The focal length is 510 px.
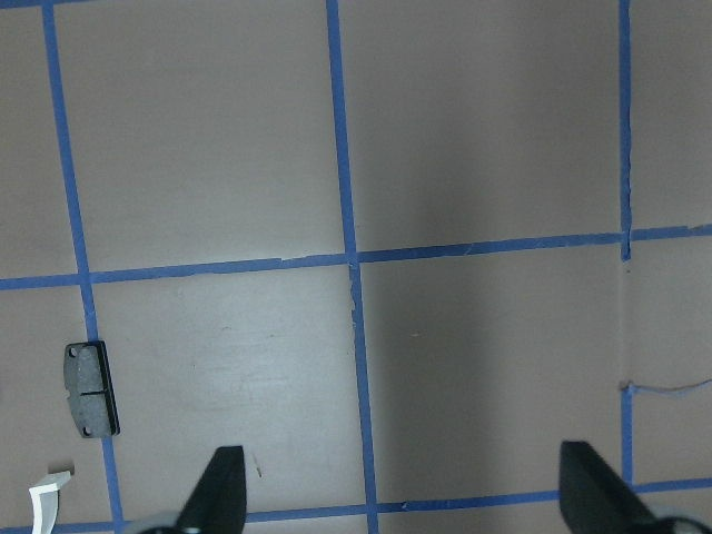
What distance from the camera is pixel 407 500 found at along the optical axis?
0.486 m

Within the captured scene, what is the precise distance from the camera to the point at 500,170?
44.9 cm

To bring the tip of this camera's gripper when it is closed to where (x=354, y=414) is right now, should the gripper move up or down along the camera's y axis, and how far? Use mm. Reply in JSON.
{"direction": "down", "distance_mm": 79}

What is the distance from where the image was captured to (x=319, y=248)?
457mm

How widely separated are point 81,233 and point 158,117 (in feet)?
0.404

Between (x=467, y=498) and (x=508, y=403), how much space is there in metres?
0.101

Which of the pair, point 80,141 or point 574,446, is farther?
point 80,141

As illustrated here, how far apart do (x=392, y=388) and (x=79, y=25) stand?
0.416 metres

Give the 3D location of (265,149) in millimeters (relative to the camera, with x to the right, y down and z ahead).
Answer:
(-83, -101, 446)

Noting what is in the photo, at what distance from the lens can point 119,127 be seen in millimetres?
443

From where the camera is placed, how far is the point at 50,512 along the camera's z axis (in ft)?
1.554

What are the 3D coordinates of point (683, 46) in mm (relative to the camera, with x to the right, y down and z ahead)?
(275, -188, 436)

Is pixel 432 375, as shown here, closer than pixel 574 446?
No

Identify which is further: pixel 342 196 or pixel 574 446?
pixel 342 196

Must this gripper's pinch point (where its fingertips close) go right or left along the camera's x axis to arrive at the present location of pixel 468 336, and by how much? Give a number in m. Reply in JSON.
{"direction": "right", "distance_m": 0.086}

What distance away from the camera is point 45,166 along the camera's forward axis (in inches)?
17.60

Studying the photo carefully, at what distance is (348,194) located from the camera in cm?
45.1

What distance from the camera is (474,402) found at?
475 mm

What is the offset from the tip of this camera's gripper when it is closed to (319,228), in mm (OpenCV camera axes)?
(-48, -92, 294)

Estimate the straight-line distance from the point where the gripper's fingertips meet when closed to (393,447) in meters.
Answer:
0.338

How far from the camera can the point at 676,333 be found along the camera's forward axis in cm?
46.8

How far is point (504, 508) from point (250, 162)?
1.304ft

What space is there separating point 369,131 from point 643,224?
10.05 inches

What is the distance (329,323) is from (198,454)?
6.91 inches

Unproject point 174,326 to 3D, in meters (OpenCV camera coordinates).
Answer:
(-0.169, 0.055, 0.465)
